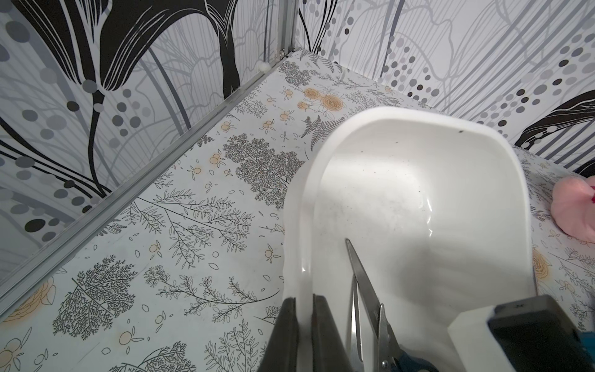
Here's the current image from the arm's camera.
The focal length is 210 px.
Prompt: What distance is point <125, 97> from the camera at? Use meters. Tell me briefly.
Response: Relative to the camera, point <125, 97> sits at a depth of 0.245 m.

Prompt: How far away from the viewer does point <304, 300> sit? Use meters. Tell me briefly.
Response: Point <304, 300> appears at a camera distance of 0.079 m.

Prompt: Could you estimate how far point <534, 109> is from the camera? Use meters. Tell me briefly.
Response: Point <534, 109> appears at a camera distance of 0.376 m.

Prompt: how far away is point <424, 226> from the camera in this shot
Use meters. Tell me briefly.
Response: Looking through the camera, point <424, 226> is about 0.176 m away.

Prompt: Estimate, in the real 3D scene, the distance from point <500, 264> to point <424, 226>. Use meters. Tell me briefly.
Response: From point <500, 264> to point <424, 226> it is 0.051 m.

